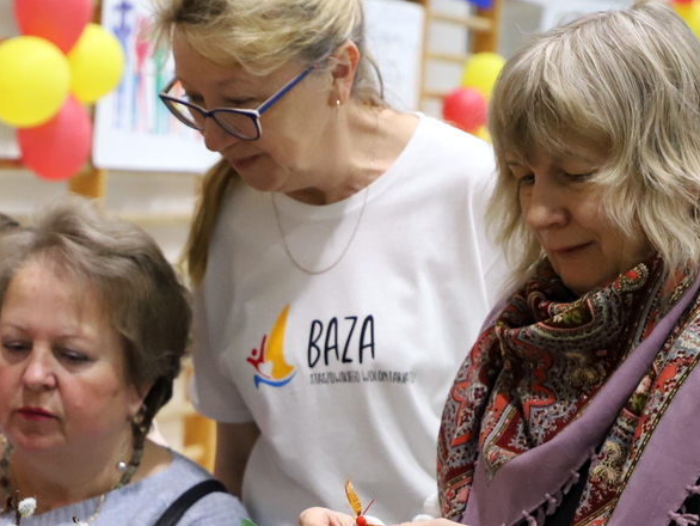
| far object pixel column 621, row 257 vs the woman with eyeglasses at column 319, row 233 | The woman with eyeglasses at column 319, row 233 |
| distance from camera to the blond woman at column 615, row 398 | 1.72 metres |
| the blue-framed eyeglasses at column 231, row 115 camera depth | 2.05 metres |
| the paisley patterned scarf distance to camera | 1.72 metres |
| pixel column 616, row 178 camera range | 1.69 metres |
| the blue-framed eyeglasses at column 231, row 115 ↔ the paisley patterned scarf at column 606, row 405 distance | 0.51 metres |
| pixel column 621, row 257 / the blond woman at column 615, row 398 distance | 0.11 metres |
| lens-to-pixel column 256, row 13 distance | 2.02 metres |
